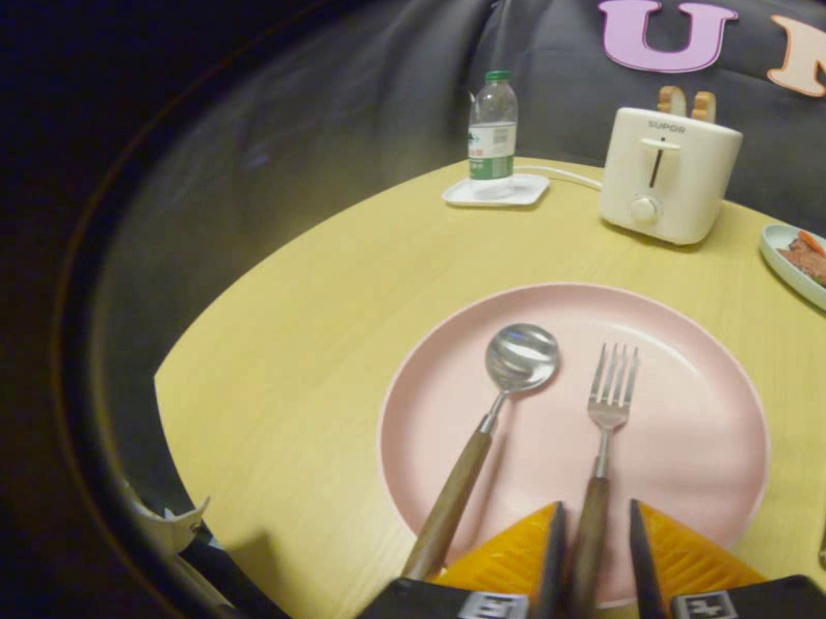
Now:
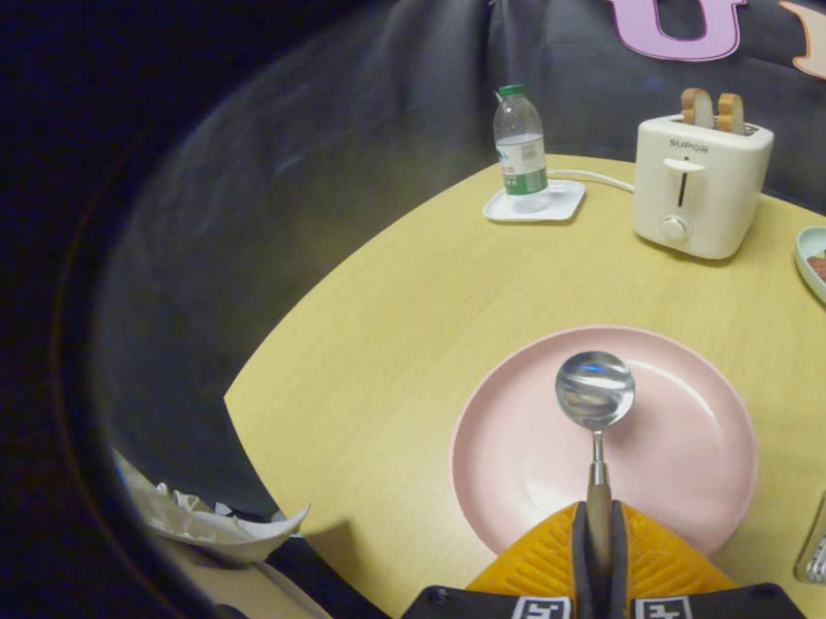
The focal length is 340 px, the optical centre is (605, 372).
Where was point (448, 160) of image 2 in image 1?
[414, 153]
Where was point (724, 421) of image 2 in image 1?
[719, 387]
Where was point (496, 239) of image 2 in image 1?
[453, 220]
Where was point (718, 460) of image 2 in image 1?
[711, 435]
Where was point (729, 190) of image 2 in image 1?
[702, 174]
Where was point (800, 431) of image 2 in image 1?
[790, 408]
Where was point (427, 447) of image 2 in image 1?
[354, 426]
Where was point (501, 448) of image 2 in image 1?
[443, 422]
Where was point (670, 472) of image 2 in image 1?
[656, 450]
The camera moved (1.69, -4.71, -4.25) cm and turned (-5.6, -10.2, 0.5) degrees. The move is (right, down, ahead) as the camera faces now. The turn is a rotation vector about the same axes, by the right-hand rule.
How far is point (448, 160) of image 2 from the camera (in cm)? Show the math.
Same point in image 1: (414, 153)
Lens distortion: too large to triangulate
Depth by eye: about 61.9 cm
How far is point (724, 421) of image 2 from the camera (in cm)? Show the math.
Same point in image 1: (719, 387)
Lens distortion: too large to triangulate
Depth by eye: about 23.6 cm
